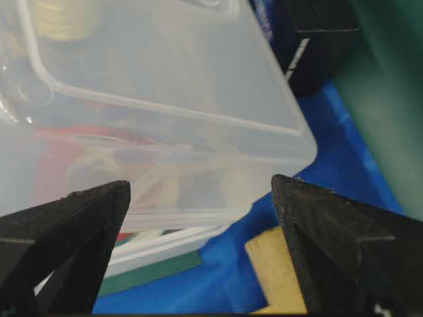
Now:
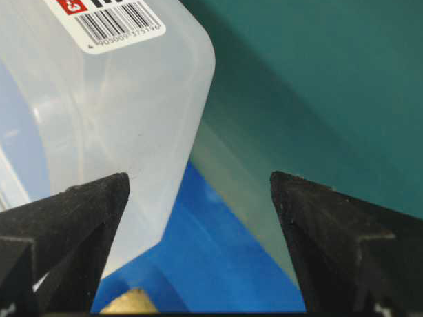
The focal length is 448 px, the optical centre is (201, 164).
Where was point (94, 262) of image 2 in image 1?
on the gripper
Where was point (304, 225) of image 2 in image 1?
on the gripper
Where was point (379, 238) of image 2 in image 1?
on the gripper
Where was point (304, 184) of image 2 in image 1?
on the gripper
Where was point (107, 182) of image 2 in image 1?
on the gripper
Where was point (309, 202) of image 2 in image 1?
on the gripper
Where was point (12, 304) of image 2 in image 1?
on the gripper
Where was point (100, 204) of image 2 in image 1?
on the gripper
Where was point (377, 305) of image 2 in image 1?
on the gripper
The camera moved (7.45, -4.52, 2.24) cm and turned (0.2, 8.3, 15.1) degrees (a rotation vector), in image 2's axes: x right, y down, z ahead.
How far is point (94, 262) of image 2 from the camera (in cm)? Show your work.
Match in image 1: it moves with the camera, so can't triangulate
Depth ≈ 12.7 cm
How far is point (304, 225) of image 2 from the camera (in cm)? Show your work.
Match in image 1: it moves with the camera, so can't triangulate
Depth ≈ 12.2 cm
